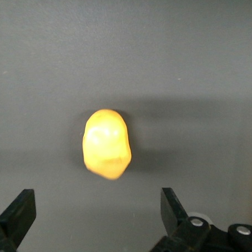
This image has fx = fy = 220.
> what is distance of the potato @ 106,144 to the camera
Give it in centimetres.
26.5 centimetres or so.
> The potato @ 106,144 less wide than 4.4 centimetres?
No.
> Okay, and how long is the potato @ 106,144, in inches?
Around 3.6 inches, longest side.
